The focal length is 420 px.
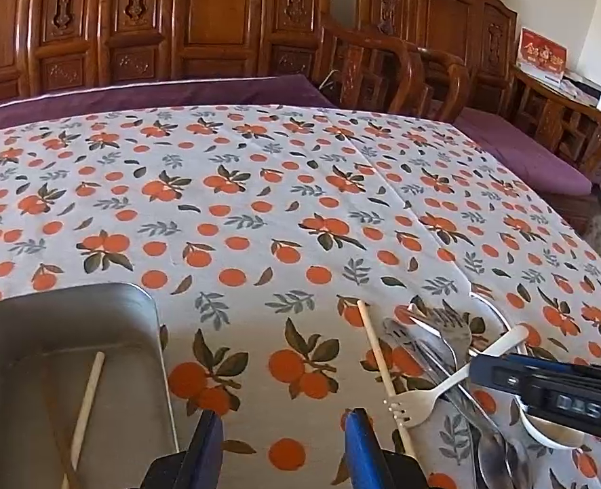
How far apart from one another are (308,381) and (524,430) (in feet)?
0.536

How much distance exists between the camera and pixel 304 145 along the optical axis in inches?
22.31

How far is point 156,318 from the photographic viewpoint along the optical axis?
0.737 ft

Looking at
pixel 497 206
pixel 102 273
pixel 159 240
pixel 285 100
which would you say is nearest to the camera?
pixel 102 273

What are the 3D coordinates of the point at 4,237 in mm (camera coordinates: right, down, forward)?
(-281, -19, 327)

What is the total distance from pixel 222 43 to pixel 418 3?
0.704 metres

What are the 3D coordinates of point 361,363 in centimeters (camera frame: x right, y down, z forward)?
(4.2, 8.1, 27.7)

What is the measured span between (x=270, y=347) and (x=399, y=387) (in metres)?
0.093

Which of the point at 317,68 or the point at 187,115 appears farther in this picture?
the point at 317,68

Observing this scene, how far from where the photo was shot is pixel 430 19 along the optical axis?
4.302ft

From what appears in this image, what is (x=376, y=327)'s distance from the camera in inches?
12.13

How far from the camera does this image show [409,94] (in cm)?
82.7

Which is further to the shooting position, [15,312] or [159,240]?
[159,240]

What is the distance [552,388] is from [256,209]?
0.317m

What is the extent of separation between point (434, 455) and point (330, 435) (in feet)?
0.226

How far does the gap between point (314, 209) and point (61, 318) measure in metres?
0.273

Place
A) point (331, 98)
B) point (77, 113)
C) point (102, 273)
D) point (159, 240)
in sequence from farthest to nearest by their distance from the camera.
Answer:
point (331, 98) → point (77, 113) → point (159, 240) → point (102, 273)

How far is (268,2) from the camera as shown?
1.153m

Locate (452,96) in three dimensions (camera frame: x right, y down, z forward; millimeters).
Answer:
(340, -344, 861)

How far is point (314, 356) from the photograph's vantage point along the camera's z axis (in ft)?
0.904

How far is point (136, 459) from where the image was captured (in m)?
0.193

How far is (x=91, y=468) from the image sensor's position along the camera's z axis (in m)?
0.182

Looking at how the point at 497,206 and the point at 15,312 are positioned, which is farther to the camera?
the point at 497,206
